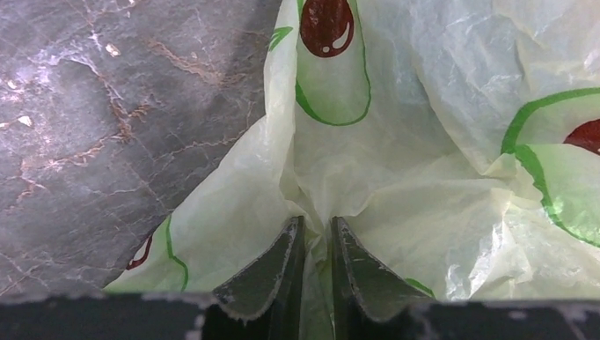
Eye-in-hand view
The surface at x=253, y=118 is at a depth of 13.9 cm.
The vector from the surface at x=416, y=44 to the surface at x=37, y=76 has a length of 12.6 cm.
The surface at x=325, y=39 lies at roughly 14.0 cm from the camera.
The distance separating the surface at x=325, y=39 and the surface at x=537, y=129 is roughly 9.9 cm.
The surface at x=480, y=150 sits 15.7 cm from the camera.
The distance from the surface at x=285, y=146 to the surface at x=253, y=118 is 1.5 cm.
